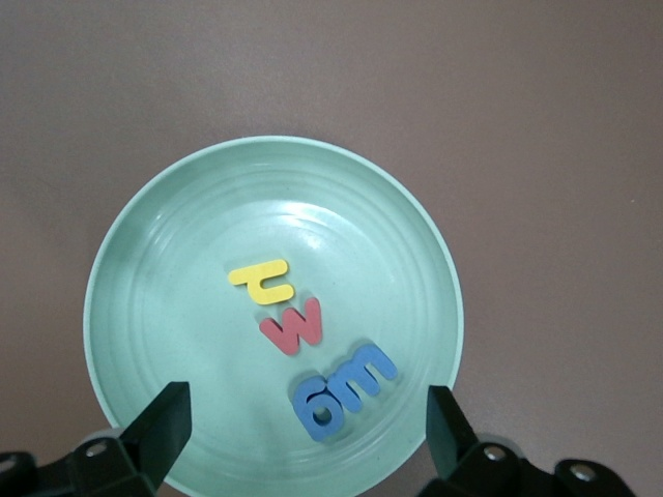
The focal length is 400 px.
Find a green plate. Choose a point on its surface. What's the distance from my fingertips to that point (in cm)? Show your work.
Where the fingertips would meet: pixel (309, 404), depth ≈ 16.4 cm
Green plate: pixel (145, 269), depth ≈ 22.3 cm
Ahead = object depth - fingertip depth = 22.3 - 16.4 = 5.9 cm
Right of the fingertips ≈ -9.5 cm
Down from the fingertips ≈ -5.3 cm
Straight-line distance = sqrt(ahead^2 + right^2 + down^2) = sqrt(5.9^2 + (-9.5)^2 + (-5.3)^2) = 12.4 cm
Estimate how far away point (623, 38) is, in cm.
24.5
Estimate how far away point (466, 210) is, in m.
0.241
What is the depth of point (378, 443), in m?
0.221
